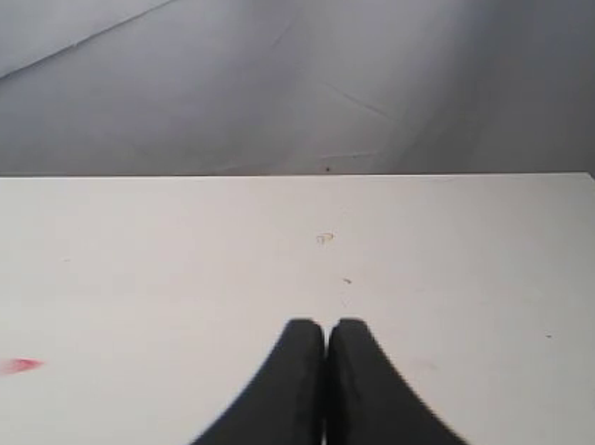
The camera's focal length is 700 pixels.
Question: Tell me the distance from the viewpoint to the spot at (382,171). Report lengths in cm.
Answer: 102.0 cm.

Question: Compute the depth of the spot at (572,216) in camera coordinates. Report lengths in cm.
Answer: 62.9 cm.

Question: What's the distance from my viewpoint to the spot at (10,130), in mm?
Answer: 965 mm.

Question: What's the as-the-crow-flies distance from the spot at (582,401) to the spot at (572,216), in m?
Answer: 0.252 m.

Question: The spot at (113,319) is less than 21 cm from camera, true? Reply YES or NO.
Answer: NO.

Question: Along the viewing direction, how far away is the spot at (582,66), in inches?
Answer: 38.0 in.

